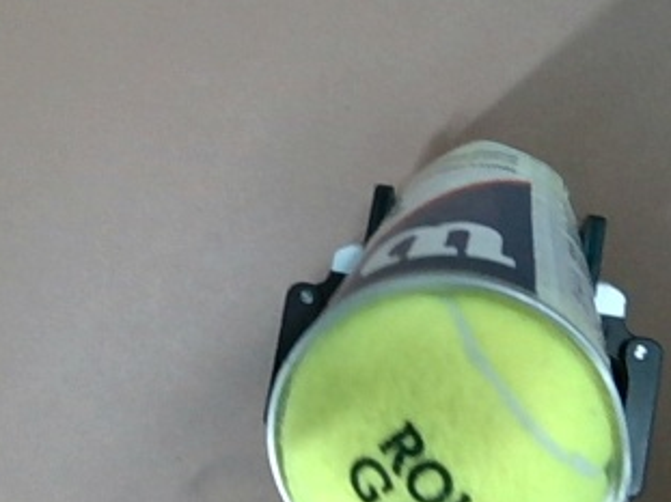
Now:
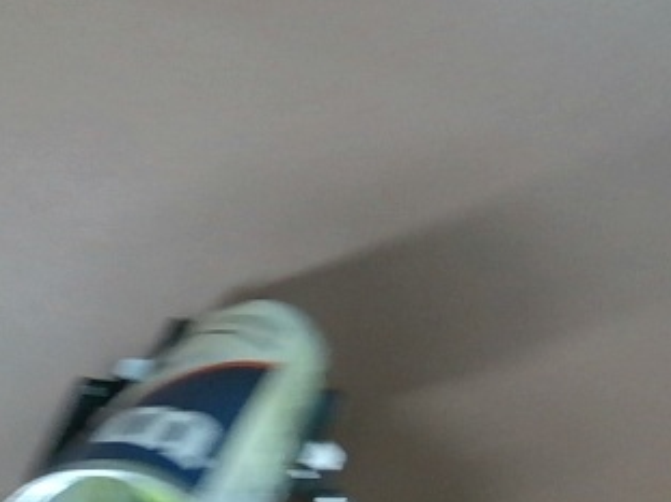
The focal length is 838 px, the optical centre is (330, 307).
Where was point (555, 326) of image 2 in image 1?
out of view
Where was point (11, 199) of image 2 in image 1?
[153, 117]
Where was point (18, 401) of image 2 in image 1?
[227, 347]
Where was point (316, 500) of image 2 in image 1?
[621, 349]
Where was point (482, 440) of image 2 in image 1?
out of view
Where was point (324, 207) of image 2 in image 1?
out of view
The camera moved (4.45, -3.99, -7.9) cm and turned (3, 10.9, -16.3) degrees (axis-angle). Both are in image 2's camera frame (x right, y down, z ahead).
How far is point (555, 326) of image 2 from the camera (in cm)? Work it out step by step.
Match in image 1: out of view, so can't triangulate
Estimated depth ≈ 42.3 cm
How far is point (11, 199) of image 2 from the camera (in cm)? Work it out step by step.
Match in image 1: (153, 117)
Lens distortion: small
With the camera's turn undone = (153, 117) rotated by (-3, -10.9, 16.3) degrees = (42, 87)
Disparity in y = 87 − 199 = -112 px
Pixels from centre = 87 − 307 = -220 px
Depth = (focal length × move down − pixels from centre × move ahead) ÷ disparity = (838 × (-3.99) − (-220) × (-7.9)) ÷ (-112) = (-3343.62 − 1738) ÷ (-112) = -5081.62 ÷ (-112) = 45.4 cm
